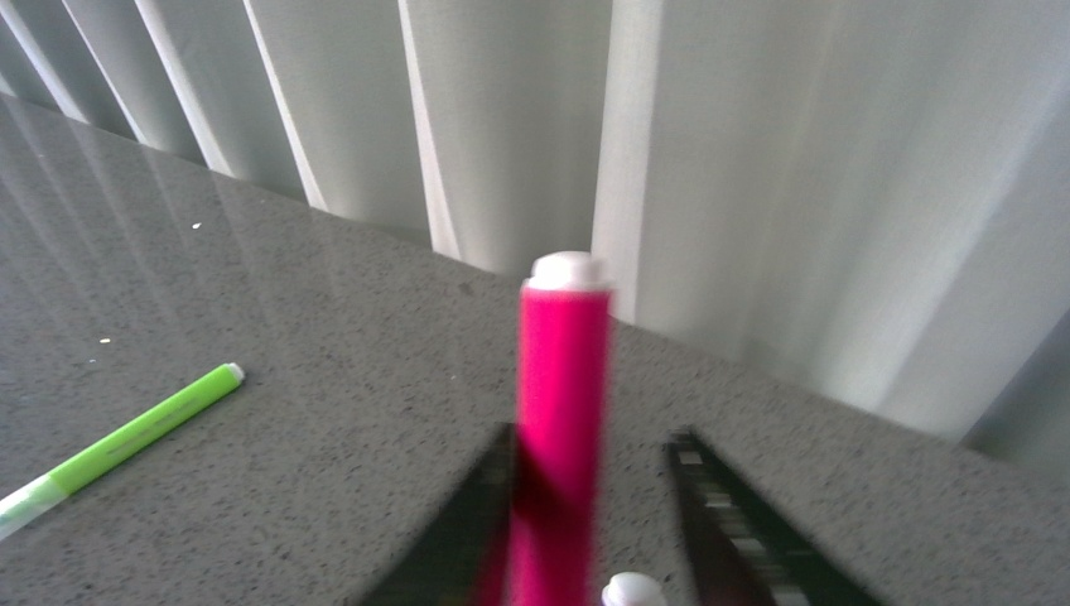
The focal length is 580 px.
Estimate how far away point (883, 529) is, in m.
0.261
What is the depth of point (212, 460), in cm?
30.4
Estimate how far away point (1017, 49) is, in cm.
20.3
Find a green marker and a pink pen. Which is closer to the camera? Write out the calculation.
Green marker: at (91, 463), depth ~ 29.1 cm
Pink pen: at (567, 293), depth ~ 8.4 cm
Comparison: 8.4 < 29.1
Closer: pink pen
